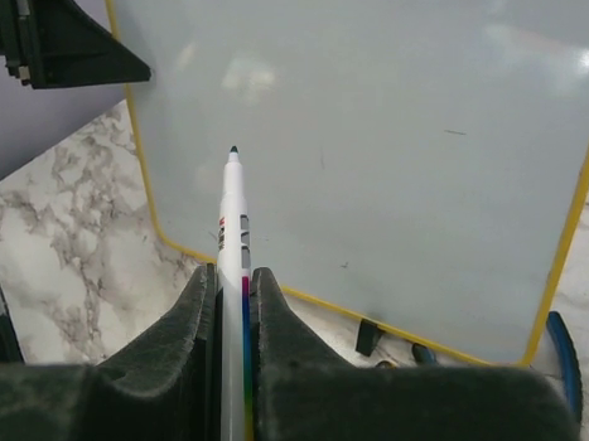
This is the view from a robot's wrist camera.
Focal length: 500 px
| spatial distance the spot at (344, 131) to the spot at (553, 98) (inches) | 5 |
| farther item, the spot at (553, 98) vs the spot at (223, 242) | spot at (553, 98) |
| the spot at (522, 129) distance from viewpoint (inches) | 10 |
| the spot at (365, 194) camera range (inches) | 13 |
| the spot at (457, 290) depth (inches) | 13 |
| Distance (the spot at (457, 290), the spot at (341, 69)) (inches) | 6 |
